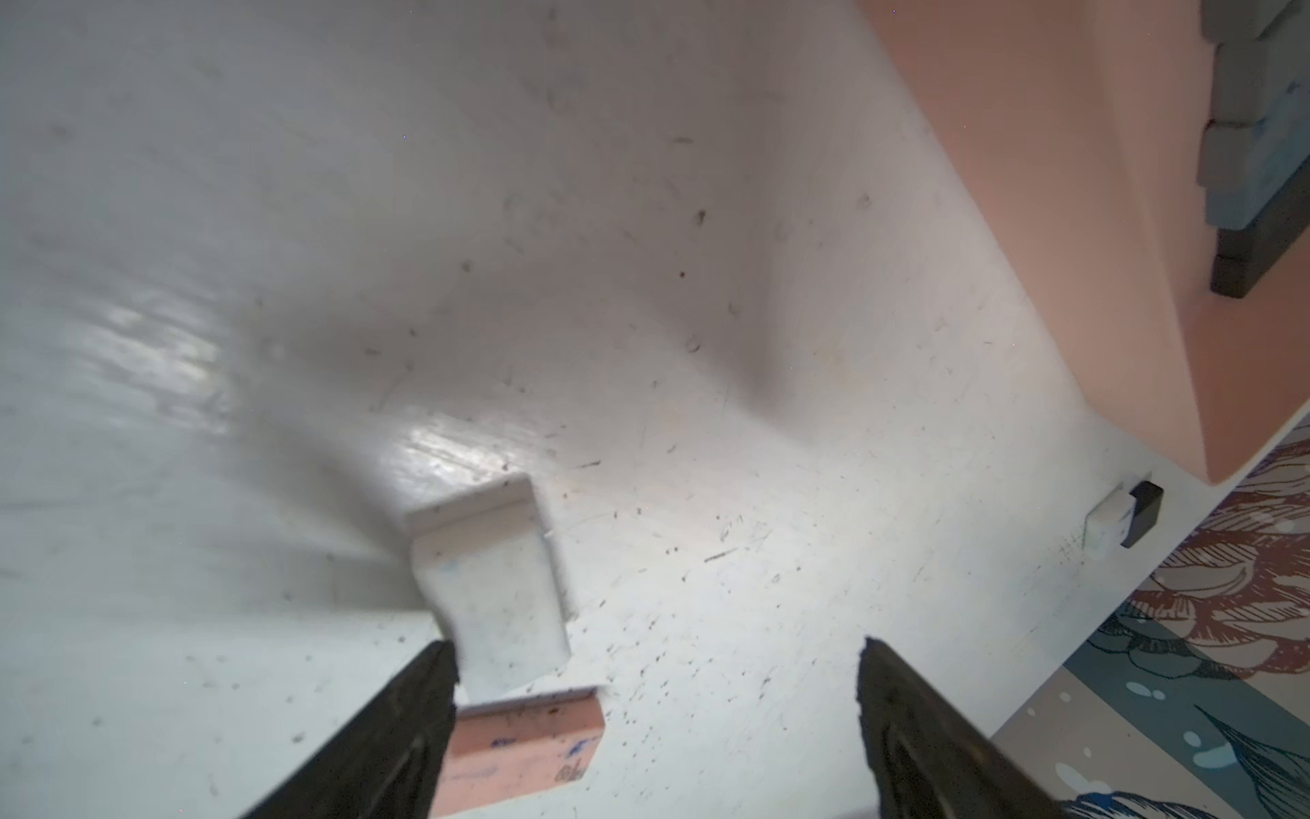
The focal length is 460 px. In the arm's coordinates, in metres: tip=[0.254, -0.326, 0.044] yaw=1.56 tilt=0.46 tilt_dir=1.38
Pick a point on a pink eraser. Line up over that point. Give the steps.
Pink eraser: at (525, 749)
Going straight down, the gripper lands at: (602, 554)
Error right in the image ≈ -0.028 m
Error up in the image ≈ -0.050 m
Image right, in the arm's axes = (cos(yaw), sin(yaw)) = (cos(1.56), sin(1.56)) = (0.011, 1.000)
Image up, in the arm's axes = (-sin(yaw), cos(yaw)) = (-1.000, 0.011)
Move = error right * image right + error up * image up = -0.028 * (0.011, 1.000) + (-0.050) * (-1.000, 0.011) = (0.050, -0.029) m
Goal = tip + move = (0.254, -0.326) + (0.050, -0.029) = (0.304, -0.355) m
Distance to move = sqrt(0.050^2 + (-0.029)^2) = 0.058 m
Lined up to begin with (within 0.02 m)? 0.058 >= 0.02, so no
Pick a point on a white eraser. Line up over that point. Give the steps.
White eraser: at (1112, 516)
Going straight down, the gripper lands at: (602, 554)
Error right in the image ≈ 0.291 m
Error up in the image ≈ -0.096 m, ignoring height (the point only appears above the landing spot because of the viewpoint)
Image right, in the arm's axes = (cos(yaw), sin(yaw)) = (cos(1.56), sin(1.56)) = (0.011, 1.000)
Image up, in the arm's axes = (-sin(yaw), cos(yaw)) = (-1.000, 0.011)
Move = error right * image right + error up * image up = 0.291 * (0.011, 1.000) + (-0.096) * (-1.000, 0.011) = (0.099, 0.290) m
Goal = tip + move = (0.254, -0.326) + (0.099, 0.290) = (0.353, -0.036) m
Distance to move = sqrt(0.099^2 + 0.290^2) = 0.306 m
Lined up to begin with (within 0.02 m)? 0.306 >= 0.02, so no
